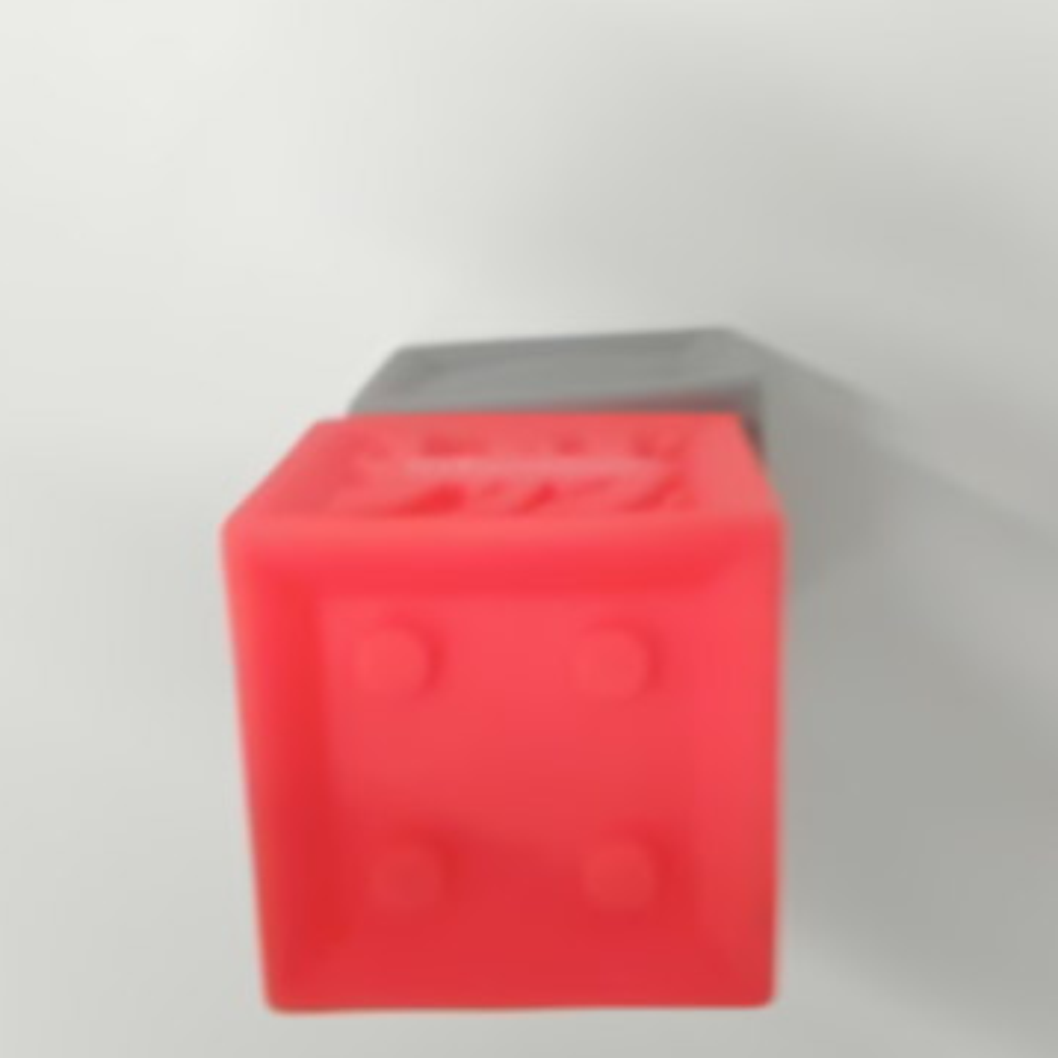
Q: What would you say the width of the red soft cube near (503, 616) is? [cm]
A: 5 centimeters
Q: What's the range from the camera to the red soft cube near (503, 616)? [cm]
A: 14 centimeters
